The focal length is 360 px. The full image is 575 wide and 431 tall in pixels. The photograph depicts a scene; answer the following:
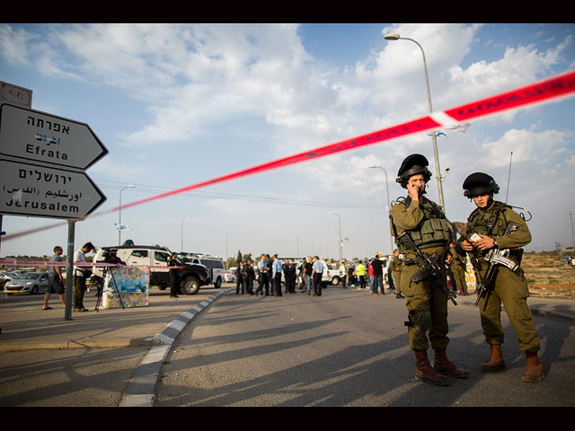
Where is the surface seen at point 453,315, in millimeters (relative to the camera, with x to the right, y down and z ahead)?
(3738, 2259, 8180)

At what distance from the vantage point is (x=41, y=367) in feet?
12.2

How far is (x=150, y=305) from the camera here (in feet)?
35.1

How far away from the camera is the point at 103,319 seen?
7375 mm

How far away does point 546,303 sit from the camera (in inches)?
379

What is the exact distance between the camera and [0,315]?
840cm

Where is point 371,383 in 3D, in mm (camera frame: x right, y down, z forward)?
(735, 1474, 3174)

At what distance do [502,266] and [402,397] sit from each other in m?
1.75

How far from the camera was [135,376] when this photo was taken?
3439 mm

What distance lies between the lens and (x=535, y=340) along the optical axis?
3289 millimetres

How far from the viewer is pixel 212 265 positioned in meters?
27.3

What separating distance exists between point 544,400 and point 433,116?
2.29 metres

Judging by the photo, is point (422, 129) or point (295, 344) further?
point (295, 344)

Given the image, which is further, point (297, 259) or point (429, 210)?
point (297, 259)

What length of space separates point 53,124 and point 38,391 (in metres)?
3.93

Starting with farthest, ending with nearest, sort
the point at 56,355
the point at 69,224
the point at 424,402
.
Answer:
the point at 69,224 > the point at 56,355 > the point at 424,402

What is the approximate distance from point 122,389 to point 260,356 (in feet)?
5.51

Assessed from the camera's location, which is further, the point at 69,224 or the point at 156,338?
the point at 69,224

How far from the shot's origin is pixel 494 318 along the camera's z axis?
3.74 metres

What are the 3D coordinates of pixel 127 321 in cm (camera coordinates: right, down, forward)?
(-308, 205, 697)

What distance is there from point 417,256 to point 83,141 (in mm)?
5252

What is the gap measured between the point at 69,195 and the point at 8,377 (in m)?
2.86

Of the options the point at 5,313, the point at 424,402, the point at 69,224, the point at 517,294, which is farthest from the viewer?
the point at 5,313
